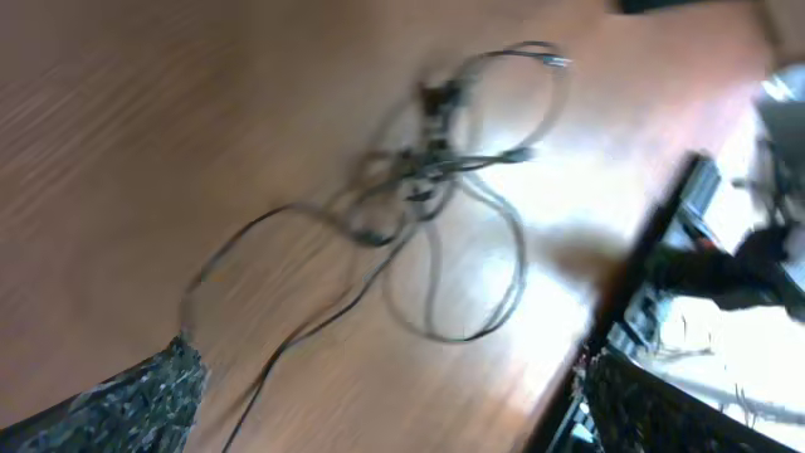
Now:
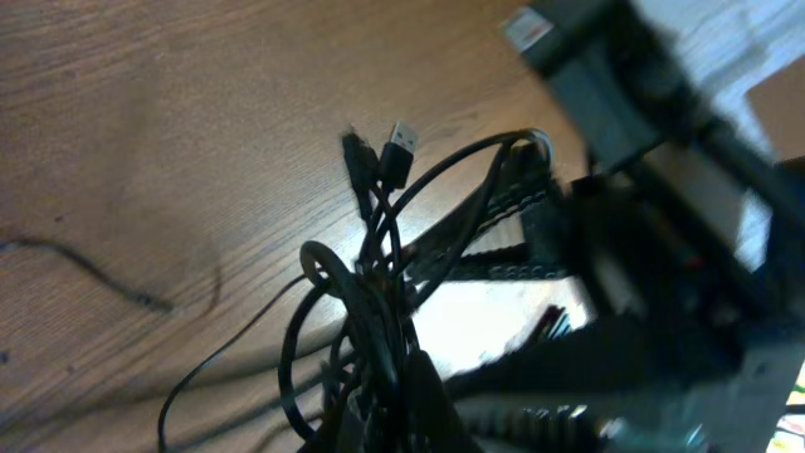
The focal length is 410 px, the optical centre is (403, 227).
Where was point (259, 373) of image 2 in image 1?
[434, 215]
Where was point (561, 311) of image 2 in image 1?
[705, 162]
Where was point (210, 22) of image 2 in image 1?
out of view
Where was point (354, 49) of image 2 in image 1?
out of view
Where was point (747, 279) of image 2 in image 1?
on the gripper
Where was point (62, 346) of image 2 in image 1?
[305, 194]
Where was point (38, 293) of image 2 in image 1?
[285, 159]
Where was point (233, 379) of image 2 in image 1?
[416, 220]
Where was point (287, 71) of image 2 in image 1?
out of view
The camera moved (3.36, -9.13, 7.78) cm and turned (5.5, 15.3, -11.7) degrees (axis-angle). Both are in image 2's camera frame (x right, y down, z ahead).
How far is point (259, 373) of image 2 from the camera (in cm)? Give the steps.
In image 1: (434, 215)
Lens distortion: small
Without the rotation = (434, 215) rotated by (-5.5, -15.3, 11.7) degrees = (322, 250)
Disparity in y = 250 - 373 = -123 px
Pixels from centre = 250 - 227 = 23 px
Depth = (focal length * move down - pixels from centre * move ahead) / disparity = (410 * (-9.13) - 23 * 7.78) / (-123) = (-3743.3 - 178.94) / (-123) = -3922.24 / (-123) = 31.9 cm
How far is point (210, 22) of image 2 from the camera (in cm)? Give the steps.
In image 1: out of view, so can't triangulate
Estimated depth ~ 28.8 cm
